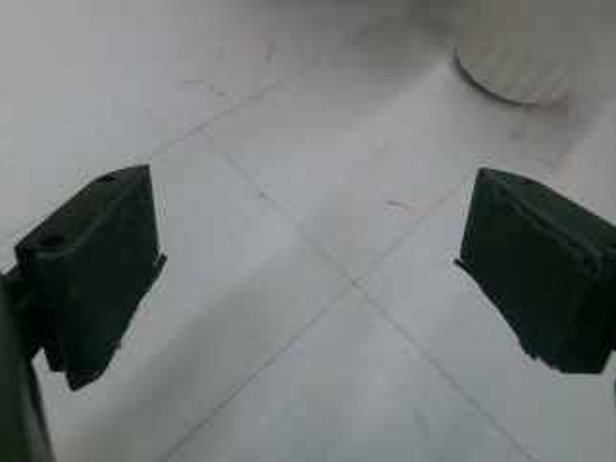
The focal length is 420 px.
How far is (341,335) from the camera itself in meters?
0.144

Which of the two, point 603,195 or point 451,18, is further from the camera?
point 451,18

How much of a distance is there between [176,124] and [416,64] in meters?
0.128

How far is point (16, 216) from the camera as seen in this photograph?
0.144 metres

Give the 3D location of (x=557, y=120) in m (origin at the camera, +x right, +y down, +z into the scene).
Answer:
(0.124, -0.055, 0.216)

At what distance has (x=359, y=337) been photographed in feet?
0.476

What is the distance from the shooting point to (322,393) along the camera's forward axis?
134 millimetres

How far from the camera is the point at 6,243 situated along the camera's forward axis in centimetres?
13.8

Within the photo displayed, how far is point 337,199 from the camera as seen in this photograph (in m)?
0.171

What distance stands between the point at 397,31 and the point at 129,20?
0.459 ft

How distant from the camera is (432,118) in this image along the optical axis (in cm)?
20.3

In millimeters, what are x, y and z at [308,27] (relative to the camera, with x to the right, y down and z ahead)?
(0, -107, 219)

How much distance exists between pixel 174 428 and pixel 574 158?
0.207 meters

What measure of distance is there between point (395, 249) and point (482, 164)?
6.5cm

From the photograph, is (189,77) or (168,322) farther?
(189,77)

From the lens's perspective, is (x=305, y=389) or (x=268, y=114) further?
(x=268, y=114)

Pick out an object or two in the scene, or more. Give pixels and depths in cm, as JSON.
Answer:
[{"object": "cup", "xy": [532, 58], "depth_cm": 18.9}]

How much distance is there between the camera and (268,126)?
184mm
